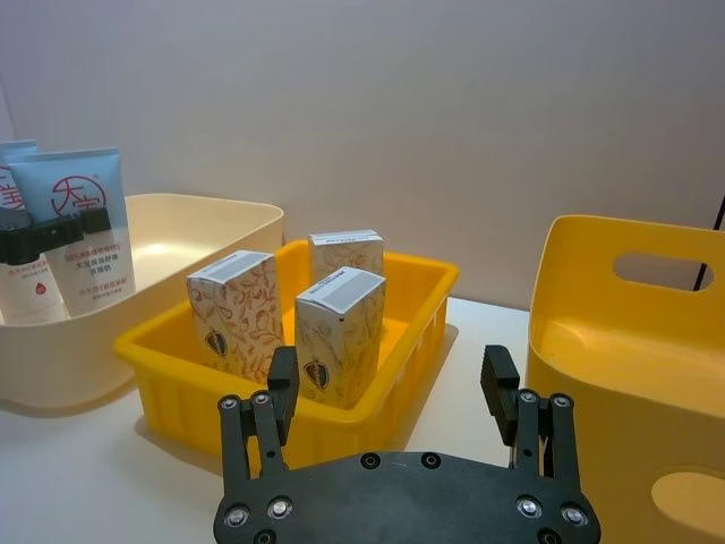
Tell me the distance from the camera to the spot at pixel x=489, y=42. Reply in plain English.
Along the camera's viewing axis, the spot at pixel x=489, y=42 is 417 millimeters out.
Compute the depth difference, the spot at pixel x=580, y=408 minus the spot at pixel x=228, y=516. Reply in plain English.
Compared with the spot at pixel x=228, y=516, the spot at pixel x=580, y=408 is farther from the lens by 75 millimeters.
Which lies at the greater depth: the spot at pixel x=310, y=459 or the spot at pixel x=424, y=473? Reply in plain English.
Of the spot at pixel x=310, y=459 and the spot at pixel x=424, y=473, the one sitting further away is the spot at pixel x=310, y=459.
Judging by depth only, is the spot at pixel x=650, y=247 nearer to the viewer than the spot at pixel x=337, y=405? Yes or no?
No
